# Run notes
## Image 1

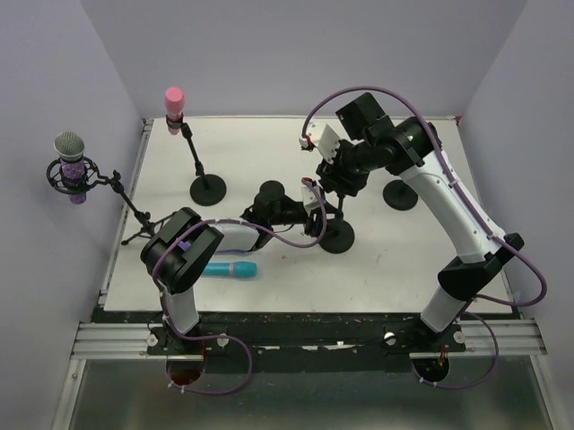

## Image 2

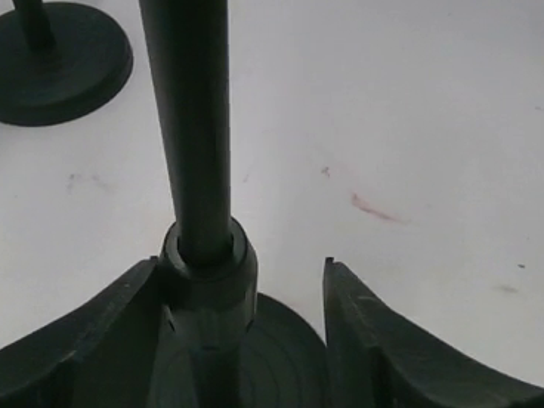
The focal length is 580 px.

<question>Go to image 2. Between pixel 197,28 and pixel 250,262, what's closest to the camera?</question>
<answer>Pixel 197,28.</answer>
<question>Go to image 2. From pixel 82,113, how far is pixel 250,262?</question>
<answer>Approx. 25.5 cm.</answer>
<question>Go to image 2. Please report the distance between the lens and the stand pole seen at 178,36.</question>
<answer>Approx. 8.2 cm.</answer>
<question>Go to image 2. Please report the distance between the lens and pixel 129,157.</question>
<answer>Approx. 34.3 cm.</answer>
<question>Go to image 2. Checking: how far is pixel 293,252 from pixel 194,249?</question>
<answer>Approx. 18.1 cm.</answer>
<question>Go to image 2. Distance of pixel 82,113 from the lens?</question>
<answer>Approx. 36.1 cm.</answer>
